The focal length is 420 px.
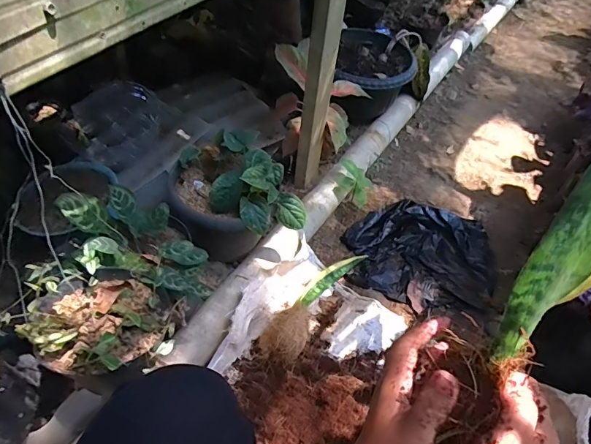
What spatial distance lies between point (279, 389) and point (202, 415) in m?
0.41

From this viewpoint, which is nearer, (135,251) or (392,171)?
(135,251)

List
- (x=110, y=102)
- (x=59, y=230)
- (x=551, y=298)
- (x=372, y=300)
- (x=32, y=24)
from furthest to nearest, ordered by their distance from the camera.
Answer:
(x=110, y=102) > (x=372, y=300) > (x=59, y=230) > (x=32, y=24) > (x=551, y=298)

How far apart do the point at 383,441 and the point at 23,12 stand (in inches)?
17.46

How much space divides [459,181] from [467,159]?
0.455 ft

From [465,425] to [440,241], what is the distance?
0.95m

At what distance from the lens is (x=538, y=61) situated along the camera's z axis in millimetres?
2149

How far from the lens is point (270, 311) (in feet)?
3.15

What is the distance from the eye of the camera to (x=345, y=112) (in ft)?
3.84

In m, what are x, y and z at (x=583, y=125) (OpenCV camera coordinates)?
(1.051, -0.348, 1.521)

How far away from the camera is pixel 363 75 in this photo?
1.32 meters

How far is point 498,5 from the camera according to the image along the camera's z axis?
2439mm

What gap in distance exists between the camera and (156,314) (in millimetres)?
616

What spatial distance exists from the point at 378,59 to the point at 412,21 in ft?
1.57

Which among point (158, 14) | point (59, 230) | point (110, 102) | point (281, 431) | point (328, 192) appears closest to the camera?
point (158, 14)

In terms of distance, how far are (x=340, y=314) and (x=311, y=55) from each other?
1.892 feet

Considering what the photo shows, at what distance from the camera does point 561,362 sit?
84.4cm

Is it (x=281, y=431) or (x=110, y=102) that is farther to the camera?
(x=110, y=102)

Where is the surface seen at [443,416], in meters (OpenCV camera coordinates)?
(0.101, 0.133, 0.274)

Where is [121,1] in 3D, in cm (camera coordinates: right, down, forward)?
(-17.3, -21.8, 43.5)

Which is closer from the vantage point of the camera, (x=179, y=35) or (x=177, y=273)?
(x=177, y=273)

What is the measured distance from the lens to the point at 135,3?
0.45m

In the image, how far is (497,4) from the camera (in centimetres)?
245.5
